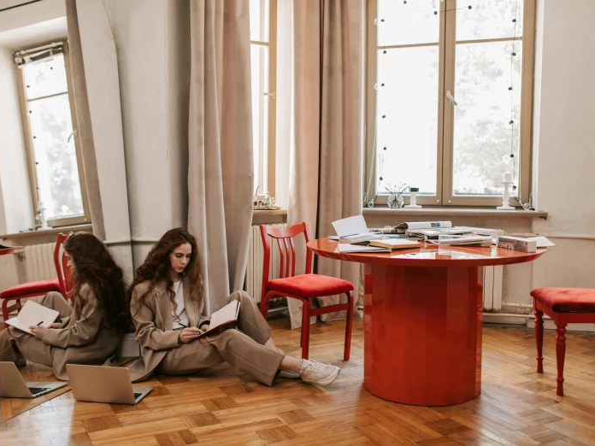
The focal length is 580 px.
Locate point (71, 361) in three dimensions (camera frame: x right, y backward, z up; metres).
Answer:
(-0.99, -2.55, -0.61)

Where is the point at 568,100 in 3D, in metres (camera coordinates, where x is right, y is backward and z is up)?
(1.71, -3.63, 0.77)

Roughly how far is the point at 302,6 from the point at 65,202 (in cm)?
212

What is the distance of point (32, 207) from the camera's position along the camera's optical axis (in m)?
2.31

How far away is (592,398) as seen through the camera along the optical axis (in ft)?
8.24

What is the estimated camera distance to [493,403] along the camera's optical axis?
2.44 m

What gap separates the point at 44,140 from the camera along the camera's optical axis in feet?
7.78

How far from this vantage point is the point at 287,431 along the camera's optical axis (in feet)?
7.20

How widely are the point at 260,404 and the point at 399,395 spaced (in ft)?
1.94

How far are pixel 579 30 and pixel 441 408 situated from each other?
2.57 meters

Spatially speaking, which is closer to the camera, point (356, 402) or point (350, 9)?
point (356, 402)

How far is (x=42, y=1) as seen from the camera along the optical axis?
2384 mm

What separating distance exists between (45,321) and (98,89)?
43.4 inches

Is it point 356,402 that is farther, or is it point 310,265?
point 310,265

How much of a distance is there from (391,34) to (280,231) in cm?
179

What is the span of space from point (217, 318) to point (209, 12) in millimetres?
1674

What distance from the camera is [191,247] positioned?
2827 millimetres

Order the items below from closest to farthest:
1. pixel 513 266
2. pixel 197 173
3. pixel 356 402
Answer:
1. pixel 356 402
2. pixel 197 173
3. pixel 513 266

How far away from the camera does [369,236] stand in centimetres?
261

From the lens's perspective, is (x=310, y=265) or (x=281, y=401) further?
(x=310, y=265)

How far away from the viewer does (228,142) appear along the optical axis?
11.6ft

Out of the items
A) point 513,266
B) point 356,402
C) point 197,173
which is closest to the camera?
point 356,402

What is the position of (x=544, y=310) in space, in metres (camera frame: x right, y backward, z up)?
(1.15, -2.70, -0.41)
